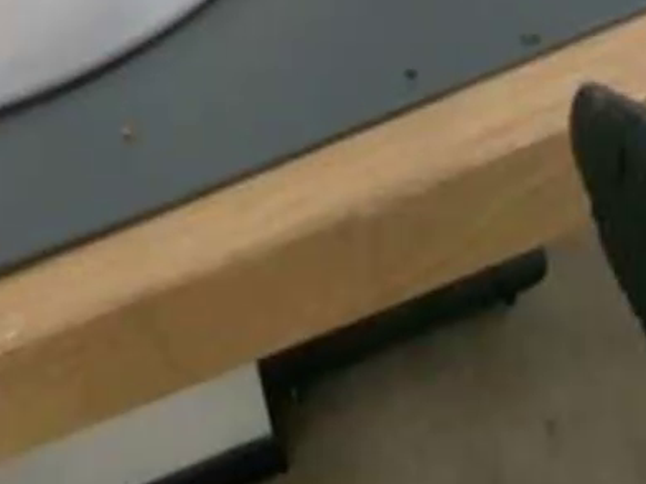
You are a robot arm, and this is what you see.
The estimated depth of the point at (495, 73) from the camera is 20.0cm.
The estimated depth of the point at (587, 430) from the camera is 114.8cm.
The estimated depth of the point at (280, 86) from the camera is 21.4cm.
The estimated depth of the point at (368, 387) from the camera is 125.6cm.
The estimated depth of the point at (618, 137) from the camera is 11.7cm.
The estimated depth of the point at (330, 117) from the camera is 20.0cm.
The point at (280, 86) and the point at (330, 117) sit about 2.1cm from each other.
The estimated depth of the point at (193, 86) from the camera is 22.3cm.
